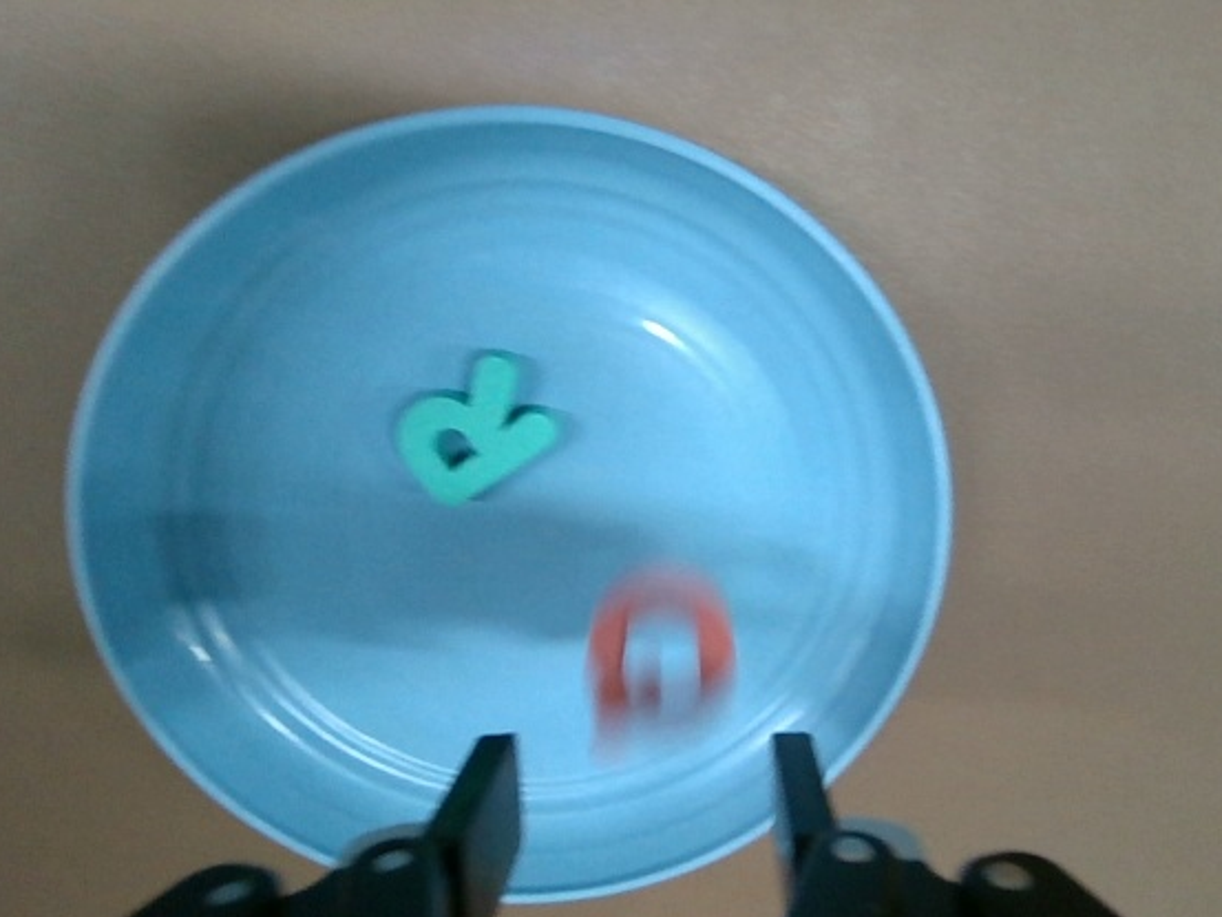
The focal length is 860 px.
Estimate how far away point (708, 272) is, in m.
0.20
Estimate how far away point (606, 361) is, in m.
0.20
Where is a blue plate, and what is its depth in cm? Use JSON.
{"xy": [314, 624], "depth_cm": 21.5}
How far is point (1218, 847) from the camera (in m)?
0.29
